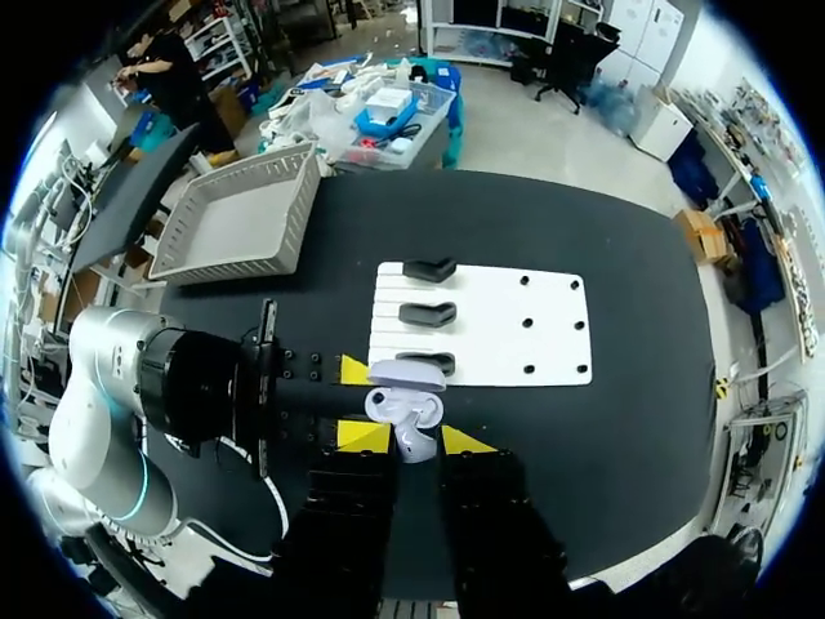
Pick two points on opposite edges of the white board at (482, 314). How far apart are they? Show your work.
True size ≈ 15.7 cm
Opposite edges: (479, 385), (485, 267)
Size in the image = √((485 − 479)² + (385 − 267)²) = 118 px
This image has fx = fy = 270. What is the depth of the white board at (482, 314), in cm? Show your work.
Distance from the camera = focal length × true size / size in the image = 270 × 15.7 / 118 = 35.9 cm
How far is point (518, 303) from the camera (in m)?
0.35
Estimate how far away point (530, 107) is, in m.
1.61
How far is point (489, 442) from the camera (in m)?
0.31
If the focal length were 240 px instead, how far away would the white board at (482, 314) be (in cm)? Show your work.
Distance from the camera = focal length × true size / size in the image = 240 × 15.7 / 118 = 31.9 cm
